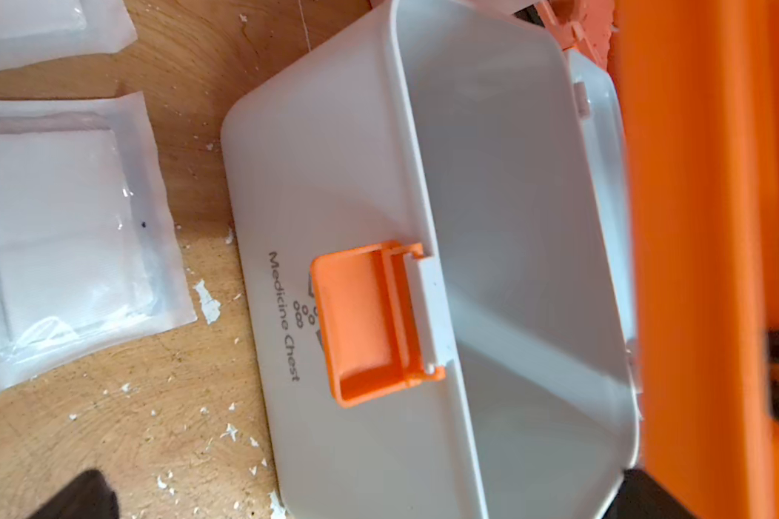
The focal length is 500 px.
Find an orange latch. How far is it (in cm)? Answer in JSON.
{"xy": [361, 277], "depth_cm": 16.2}
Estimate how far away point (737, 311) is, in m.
0.140
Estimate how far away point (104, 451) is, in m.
0.197
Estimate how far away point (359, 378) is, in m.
0.157
